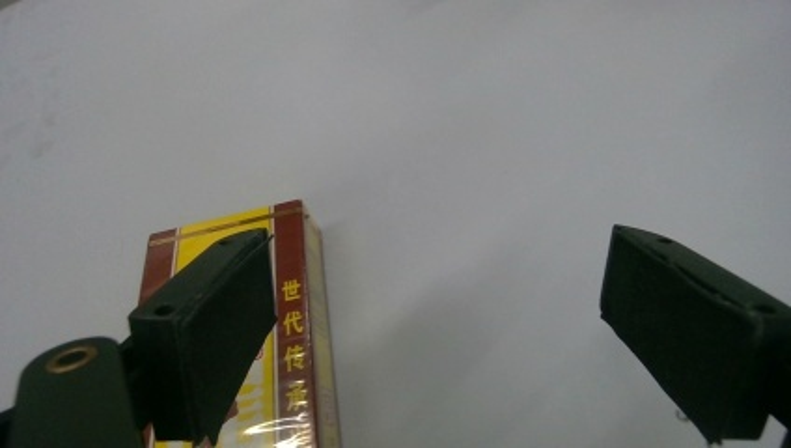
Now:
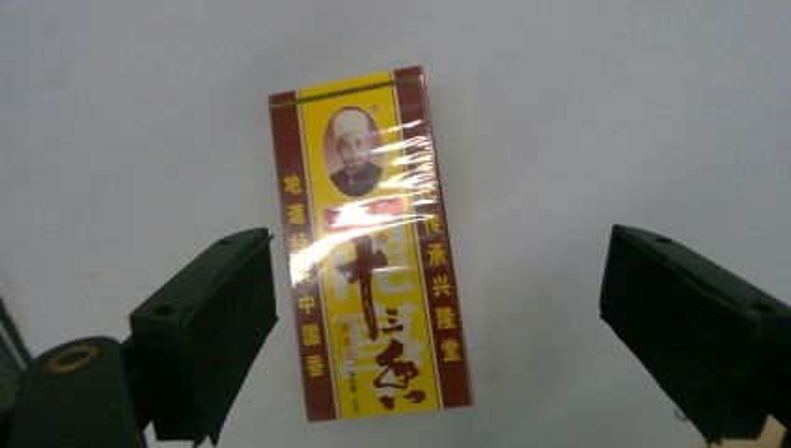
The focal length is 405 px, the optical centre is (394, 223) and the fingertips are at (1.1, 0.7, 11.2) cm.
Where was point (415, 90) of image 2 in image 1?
[292, 220]
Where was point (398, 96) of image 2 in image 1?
[275, 225]
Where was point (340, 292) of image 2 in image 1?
out of view
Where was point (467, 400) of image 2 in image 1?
out of view
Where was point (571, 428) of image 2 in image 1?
out of view
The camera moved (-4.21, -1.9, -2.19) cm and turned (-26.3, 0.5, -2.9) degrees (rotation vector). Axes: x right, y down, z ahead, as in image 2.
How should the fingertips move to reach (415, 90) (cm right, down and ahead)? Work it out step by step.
Same point in image 1: (292, 220)
Lens distortion: small
Corrected for the turn = (292, 220) rotated by (26.3, -0.5, 2.9) degrees = (281, 13)
Parallax in x = 281 - 415 = -134 px
Pixels from centre = 281 - 394 = -113 px
Depth = (focal length · move right - pixels from centre · move ahead) / parallax = (405 · (-4.21) - (-113) · (-2.19)) / (-134) = (-1705.05 - 247.47) / (-134) = -1952.52 / (-134) = 14.6 cm
Right of the camera = (x - centre x) · depth / focal length = (415 - 394) · 14.6 / 405 = 0.8 cm
Down from the camera = (y - centre y) · depth / focal length = (90 - 223) · 14.6 / 405 = -4.8 cm
Offset = (right, down, depth) - fingertips = (0.8, -4.8, 14.6) - (1.1, 0.7, 11.2) = (-0.3, -5.5, 3.4) cm
Between the fingers? no
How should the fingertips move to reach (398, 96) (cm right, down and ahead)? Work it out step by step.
Same point in image 1: (275, 225)
Lens distortion: small
Corrected for the turn = (275, 225) rotated by (26.3, -0.5, 2.9) degrees = (262, 18)
Parallax in x = 262 - 398 = -136 px
Pixels from centre = 262 - 394 = -132 px
Depth = (focal length · move right - pixels from centre · move ahead) / parallax = (405 · (-4.21) - (-132) · (-2.19)) / (-136) = (-1705.05 - 289.08) / (-136) = -1994.13 / (-136) = 14.7 cm
Right of the camera = (x - centre x) · depth / focal length = (398 - 394) · 14.7 / 405 = 0.1 cm
Down from the camera = (y - centre y) · depth / focal length = (96 - 223) · 14.7 / 405 = -4.6 cm
Offset = (right, down, depth) - fingertips = (0.1, -4.6, 14.7) - (1.1, 0.7, 11.2) = (-1.0, -5.3, 3.5) cm
Between the fingers? no
